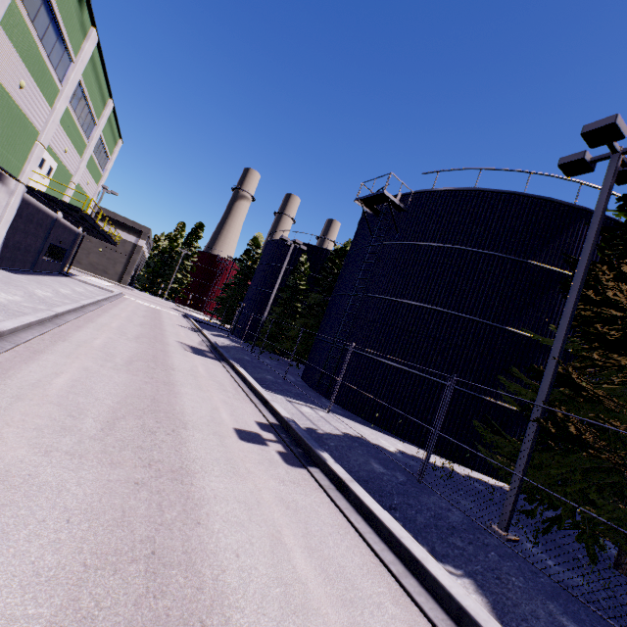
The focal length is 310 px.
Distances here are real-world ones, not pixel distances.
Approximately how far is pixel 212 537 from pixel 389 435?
10.9 m

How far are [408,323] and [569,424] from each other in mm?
8550

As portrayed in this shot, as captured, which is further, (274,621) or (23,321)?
(23,321)

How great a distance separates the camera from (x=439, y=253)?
15164 millimetres

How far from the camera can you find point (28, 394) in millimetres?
5734

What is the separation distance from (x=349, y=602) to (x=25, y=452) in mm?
4575

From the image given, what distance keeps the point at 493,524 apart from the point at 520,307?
364 inches

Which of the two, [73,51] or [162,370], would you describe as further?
[73,51]

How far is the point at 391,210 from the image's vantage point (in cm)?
1655

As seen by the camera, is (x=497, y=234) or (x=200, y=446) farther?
(x=497, y=234)

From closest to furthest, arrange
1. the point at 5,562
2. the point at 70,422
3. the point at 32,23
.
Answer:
1. the point at 5,562
2. the point at 70,422
3. the point at 32,23

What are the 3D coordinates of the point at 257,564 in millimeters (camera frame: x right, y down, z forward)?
(-677, 3018, 3766)

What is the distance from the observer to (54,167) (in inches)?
818

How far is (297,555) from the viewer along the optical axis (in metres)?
4.18

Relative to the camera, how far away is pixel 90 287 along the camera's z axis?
31266 millimetres

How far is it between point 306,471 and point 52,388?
5.51 meters

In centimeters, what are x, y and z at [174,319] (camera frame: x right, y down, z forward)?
(-1325, 61, 2997)

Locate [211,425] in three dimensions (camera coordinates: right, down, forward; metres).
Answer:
(-2.45, 2.68, 7.50)

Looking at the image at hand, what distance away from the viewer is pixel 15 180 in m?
17.1

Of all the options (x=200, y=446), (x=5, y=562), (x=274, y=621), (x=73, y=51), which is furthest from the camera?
(x=73, y=51)

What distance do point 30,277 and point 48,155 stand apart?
7.78m

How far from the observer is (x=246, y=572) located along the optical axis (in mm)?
3590

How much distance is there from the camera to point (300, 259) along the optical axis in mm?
30688
